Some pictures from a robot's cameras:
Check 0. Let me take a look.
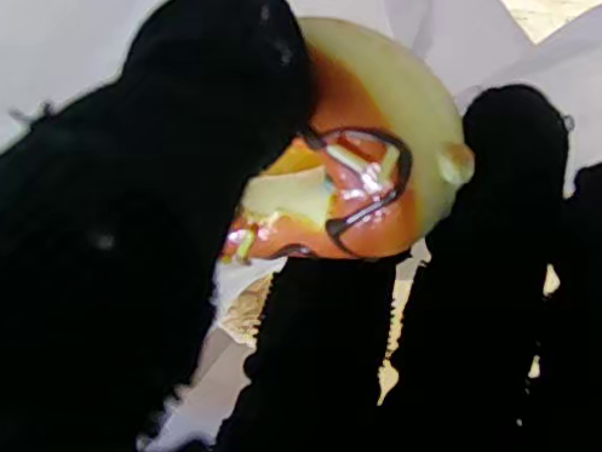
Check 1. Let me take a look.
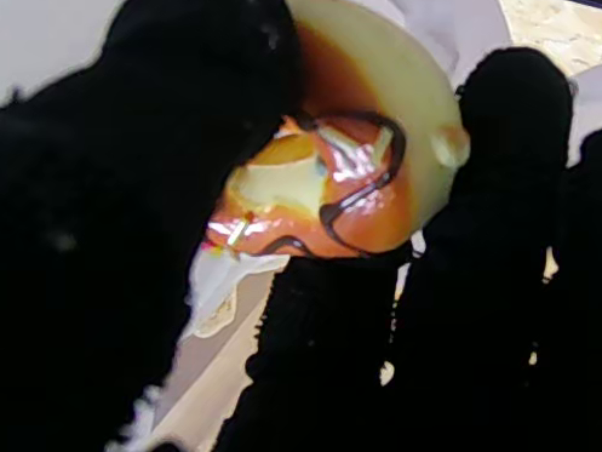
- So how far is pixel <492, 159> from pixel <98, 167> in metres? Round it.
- 0.06 metres
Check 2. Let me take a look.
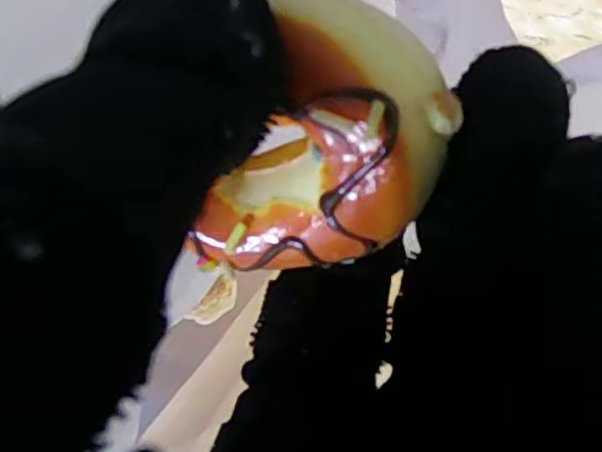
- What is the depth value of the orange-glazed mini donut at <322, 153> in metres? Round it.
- 0.09 metres
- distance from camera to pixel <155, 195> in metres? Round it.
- 0.07 metres
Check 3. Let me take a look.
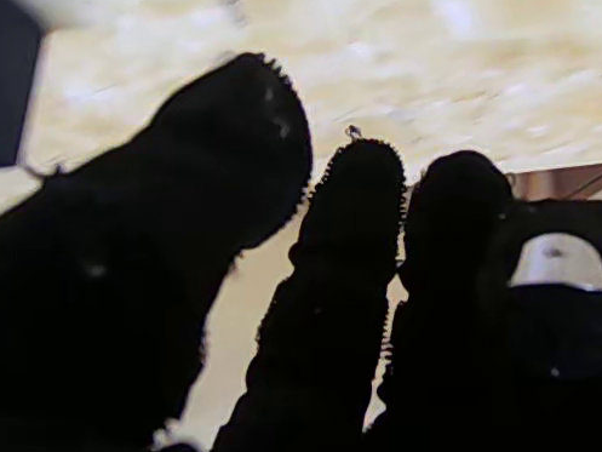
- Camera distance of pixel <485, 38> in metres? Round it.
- 0.32 metres
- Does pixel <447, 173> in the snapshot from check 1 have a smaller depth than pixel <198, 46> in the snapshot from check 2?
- No
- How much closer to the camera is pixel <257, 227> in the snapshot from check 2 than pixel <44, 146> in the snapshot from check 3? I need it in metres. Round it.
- 0.37 metres
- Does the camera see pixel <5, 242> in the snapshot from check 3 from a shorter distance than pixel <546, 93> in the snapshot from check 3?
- Yes
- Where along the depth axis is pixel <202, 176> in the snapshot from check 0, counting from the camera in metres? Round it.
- 0.07 metres
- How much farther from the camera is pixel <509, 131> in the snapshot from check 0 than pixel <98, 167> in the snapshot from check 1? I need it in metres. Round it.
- 0.04 metres
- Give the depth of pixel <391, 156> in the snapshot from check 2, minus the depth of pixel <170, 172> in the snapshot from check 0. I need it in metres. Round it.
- 0.02 metres
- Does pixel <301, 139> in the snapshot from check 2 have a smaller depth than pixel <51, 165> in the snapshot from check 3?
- Yes
